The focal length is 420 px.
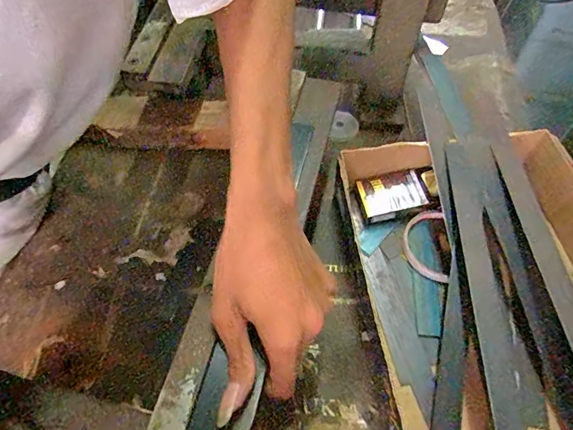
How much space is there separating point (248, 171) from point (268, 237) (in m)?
0.049

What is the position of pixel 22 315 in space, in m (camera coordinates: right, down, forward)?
(-0.261, 0.099, 0.411)

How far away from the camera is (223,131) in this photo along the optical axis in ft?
1.653

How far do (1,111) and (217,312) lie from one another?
0.184m

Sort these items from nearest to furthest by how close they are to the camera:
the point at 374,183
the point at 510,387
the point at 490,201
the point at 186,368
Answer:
the point at 186,368
the point at 510,387
the point at 490,201
the point at 374,183

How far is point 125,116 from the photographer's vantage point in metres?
0.512

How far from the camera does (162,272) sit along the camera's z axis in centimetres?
44.0

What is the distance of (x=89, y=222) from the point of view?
0.471m

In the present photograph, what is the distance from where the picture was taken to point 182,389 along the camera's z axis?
0.894 feet

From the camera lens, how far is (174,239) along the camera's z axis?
1.504 feet

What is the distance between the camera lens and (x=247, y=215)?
0.914 feet

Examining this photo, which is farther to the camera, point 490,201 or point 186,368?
point 490,201

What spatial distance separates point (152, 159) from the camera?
0.509m

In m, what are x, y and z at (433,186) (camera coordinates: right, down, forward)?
(0.162, -0.032, 0.457)

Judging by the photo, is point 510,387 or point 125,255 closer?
point 510,387

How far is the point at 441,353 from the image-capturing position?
38.3 centimetres

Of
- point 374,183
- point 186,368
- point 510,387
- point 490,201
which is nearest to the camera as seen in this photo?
point 186,368

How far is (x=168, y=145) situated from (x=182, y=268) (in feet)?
0.539

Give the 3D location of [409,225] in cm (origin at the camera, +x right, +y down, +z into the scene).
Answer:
(13.5, 1.2, 45.6)

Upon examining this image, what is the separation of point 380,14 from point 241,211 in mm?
305

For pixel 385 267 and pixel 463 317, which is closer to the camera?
pixel 463 317

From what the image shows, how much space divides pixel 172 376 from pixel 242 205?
0.123m

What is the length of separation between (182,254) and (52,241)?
0.147 m
